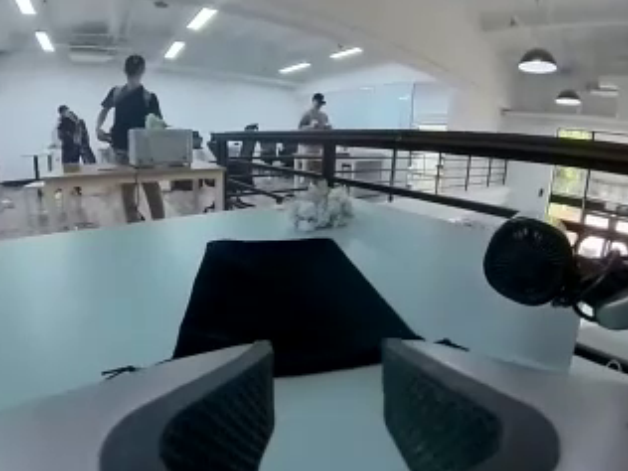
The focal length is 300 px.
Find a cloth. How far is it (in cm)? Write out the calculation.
Location: (297, 297)
Endpoints: (188, 310), (389, 305)
Span in pixels = √((389 - 188)² + (310 - 305)²) = 201 px
Physical span ≈ 24.3 cm
Distance = focal length · physical span / span in pixels = 300 · 24.3 / 201 = 36.3 cm
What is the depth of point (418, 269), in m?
0.491
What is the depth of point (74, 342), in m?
0.244
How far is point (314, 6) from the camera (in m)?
2.806
